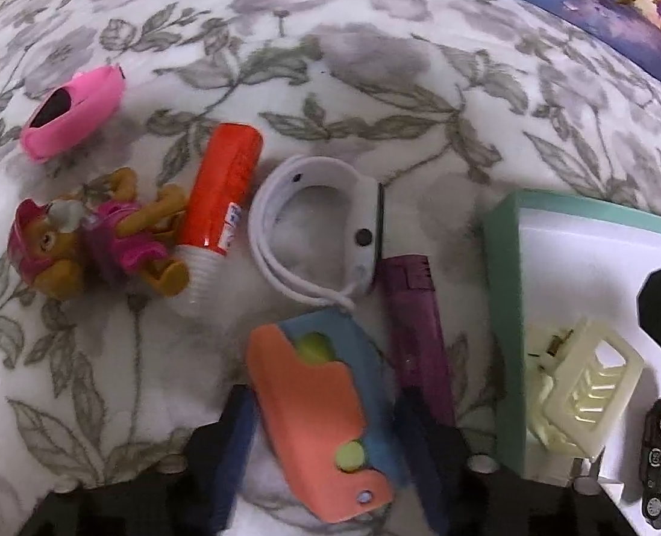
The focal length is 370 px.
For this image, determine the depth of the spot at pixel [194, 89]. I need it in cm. About 16.3 cm
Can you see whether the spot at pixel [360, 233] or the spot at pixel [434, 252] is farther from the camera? The spot at pixel [434, 252]
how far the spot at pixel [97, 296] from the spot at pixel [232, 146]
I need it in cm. About 8.2 cm
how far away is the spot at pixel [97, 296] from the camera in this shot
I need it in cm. About 13.1 cm
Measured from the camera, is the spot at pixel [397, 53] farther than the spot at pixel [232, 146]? Yes
